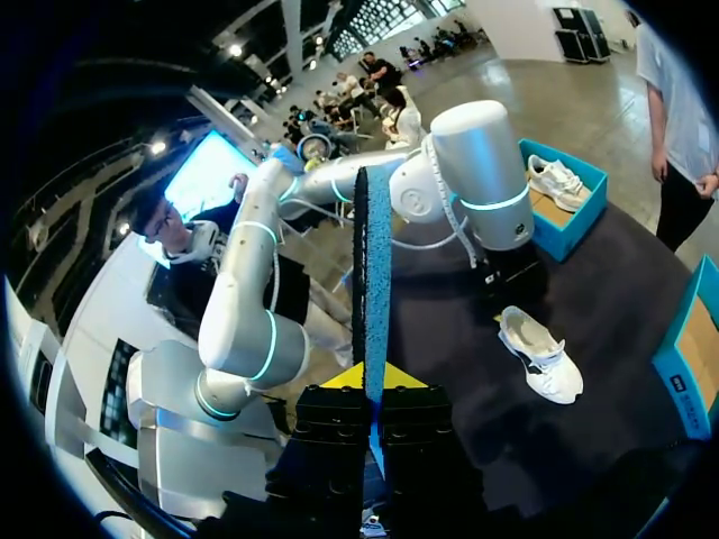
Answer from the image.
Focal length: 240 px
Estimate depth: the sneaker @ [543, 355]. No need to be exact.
I'd estimate 15 inches.

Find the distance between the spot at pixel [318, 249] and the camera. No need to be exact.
Maybe 117 inches.

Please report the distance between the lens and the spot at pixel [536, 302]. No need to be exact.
Depth: 21 inches.

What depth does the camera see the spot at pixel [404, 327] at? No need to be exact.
It's 30 inches away.

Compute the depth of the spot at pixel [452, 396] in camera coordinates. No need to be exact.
Somewhere near 21 inches.

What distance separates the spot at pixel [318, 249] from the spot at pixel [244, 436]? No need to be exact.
The distance is about 107 inches.

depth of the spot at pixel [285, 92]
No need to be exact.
It's about 195 inches away.

